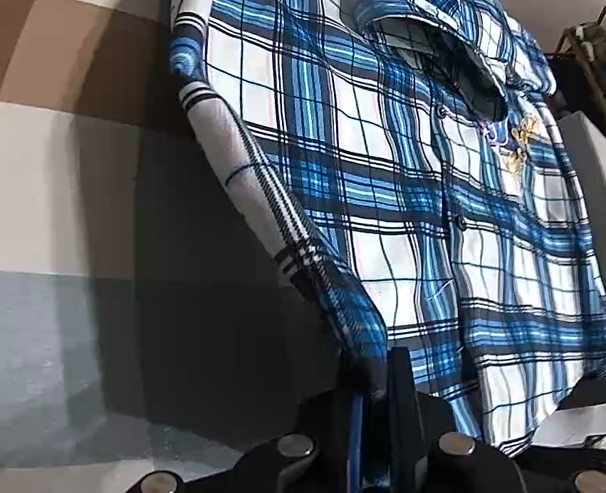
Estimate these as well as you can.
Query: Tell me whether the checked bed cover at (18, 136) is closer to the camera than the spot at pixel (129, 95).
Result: Yes.
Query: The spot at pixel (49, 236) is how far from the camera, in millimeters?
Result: ~121 mm.
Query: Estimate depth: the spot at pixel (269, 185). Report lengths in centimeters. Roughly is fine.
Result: ~12 cm.
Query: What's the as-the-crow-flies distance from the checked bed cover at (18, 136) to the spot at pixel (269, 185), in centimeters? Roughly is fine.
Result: ~9 cm.
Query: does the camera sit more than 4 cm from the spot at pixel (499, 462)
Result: Yes.
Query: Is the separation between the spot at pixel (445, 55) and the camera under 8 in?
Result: No.
